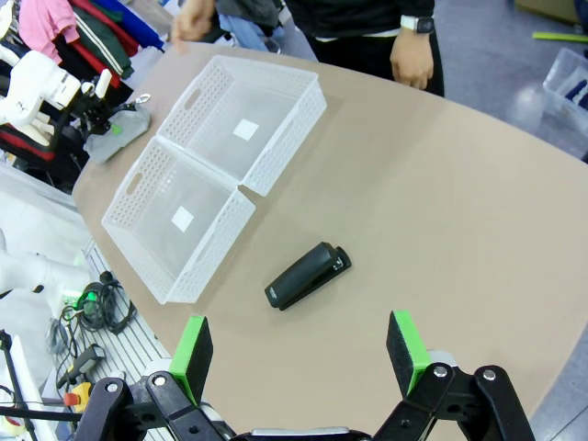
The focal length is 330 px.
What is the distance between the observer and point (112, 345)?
0.793m

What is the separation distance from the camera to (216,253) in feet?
1.685

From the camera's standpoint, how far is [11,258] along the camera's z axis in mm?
674

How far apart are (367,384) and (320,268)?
0.160 meters

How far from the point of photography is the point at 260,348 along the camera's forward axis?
45.9cm

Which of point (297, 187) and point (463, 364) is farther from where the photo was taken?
point (297, 187)

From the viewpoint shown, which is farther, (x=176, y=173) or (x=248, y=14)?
(x=248, y=14)

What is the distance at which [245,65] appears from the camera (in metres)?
0.594

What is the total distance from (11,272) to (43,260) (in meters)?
0.132

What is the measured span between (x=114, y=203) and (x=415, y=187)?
57.1 cm

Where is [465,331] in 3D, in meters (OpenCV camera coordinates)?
(0.204, 0.124, 0.351)

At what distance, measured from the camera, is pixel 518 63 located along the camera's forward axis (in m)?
1.310

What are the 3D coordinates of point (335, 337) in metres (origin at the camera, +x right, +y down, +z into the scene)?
(0.054, 0.144, 0.419)

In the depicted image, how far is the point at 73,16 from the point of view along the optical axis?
3.881 feet

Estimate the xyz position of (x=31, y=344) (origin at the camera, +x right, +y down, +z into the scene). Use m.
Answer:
(-1.743, 0.772, 1.621)

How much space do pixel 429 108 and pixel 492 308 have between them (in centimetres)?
30.6

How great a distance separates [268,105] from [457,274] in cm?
45.1

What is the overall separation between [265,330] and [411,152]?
33.2 cm

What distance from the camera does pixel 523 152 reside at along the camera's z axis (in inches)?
14.97

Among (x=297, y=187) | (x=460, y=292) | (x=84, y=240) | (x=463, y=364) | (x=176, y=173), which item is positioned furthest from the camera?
(x=84, y=240)

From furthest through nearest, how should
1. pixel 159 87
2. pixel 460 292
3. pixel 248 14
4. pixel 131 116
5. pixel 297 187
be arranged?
pixel 248 14 → pixel 159 87 → pixel 131 116 → pixel 297 187 → pixel 460 292

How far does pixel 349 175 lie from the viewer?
487 millimetres

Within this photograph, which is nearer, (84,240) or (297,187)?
(297,187)
